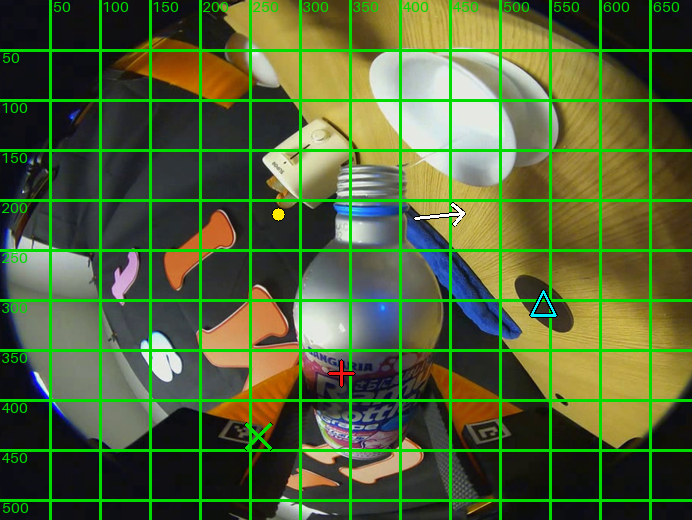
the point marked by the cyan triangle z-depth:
7.4 inches
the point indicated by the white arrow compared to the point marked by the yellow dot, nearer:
the point indicated by the white arrow
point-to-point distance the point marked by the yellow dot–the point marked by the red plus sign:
22.7 inches
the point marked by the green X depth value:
2.3 inches
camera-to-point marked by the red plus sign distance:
3.2 inches
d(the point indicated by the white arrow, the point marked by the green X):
11.4 inches
